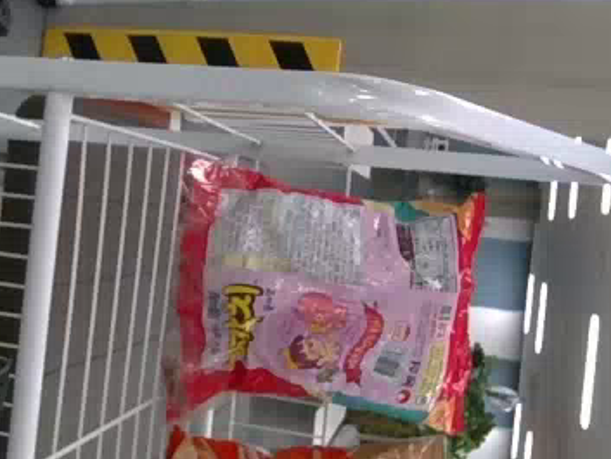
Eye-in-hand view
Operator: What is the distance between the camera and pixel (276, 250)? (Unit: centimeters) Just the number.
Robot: 45.2
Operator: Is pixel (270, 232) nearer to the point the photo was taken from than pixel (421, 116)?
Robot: Nope.
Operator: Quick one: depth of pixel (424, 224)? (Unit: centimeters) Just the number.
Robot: 48.9
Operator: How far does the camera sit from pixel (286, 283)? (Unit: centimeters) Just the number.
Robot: 44.7
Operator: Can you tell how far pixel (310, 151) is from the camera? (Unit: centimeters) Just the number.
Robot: 53.3
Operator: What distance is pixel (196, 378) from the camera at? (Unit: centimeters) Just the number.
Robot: 46.8
